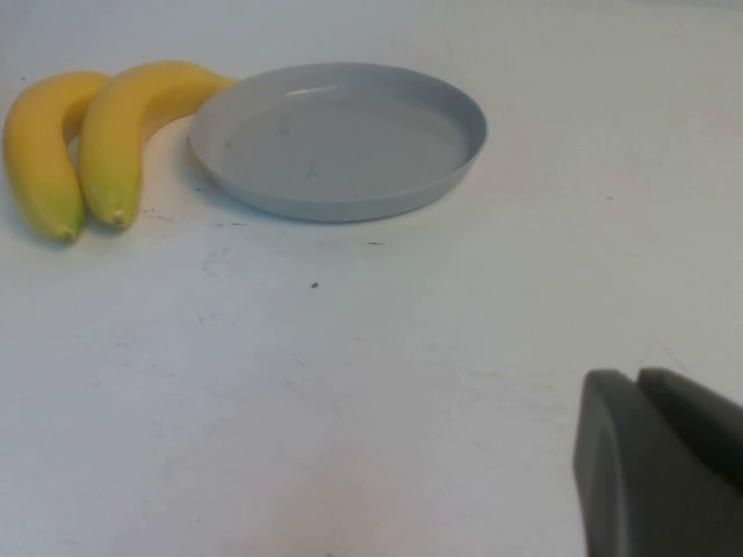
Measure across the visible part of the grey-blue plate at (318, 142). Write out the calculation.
Actual span ≈ 18.4 cm
Edges: (190, 142), (483, 142)
Apparent span = 483 − 190 = 293 px
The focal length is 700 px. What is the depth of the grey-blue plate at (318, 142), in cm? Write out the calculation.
Depth = focal length × actual span ÷ apparent span = 700 × 18.4 ÷ 293 = 44.0 cm
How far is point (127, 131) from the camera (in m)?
0.416
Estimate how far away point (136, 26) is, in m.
0.633
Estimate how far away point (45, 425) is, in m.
0.293
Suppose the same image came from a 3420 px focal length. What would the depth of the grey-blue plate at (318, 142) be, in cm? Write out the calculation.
Depth = focal length × actual span ÷ apparent span = 3420 × 18.4 ÷ 293 = 214.8 cm
